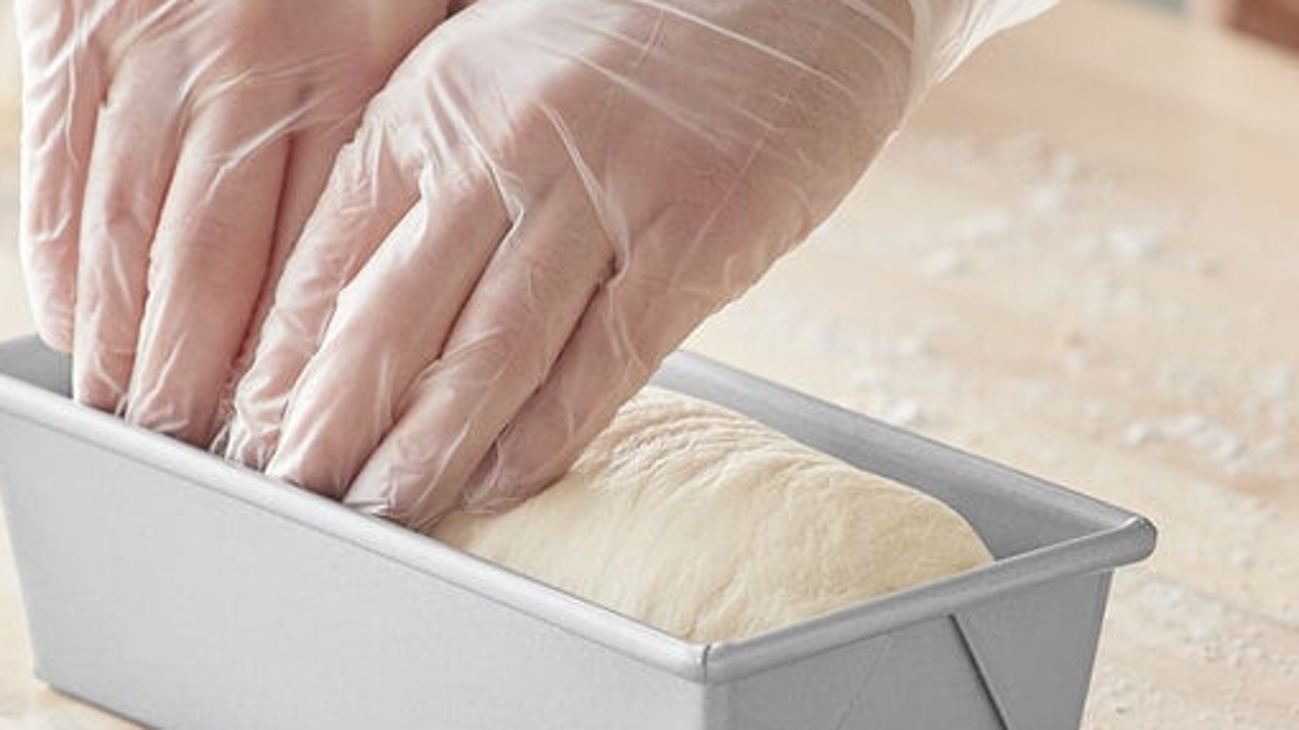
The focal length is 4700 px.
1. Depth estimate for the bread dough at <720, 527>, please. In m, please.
I'd estimate 0.912m.
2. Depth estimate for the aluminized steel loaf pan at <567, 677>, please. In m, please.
Depth: 0.883m.
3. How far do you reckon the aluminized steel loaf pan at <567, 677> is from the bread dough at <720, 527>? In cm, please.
approx 5.0cm
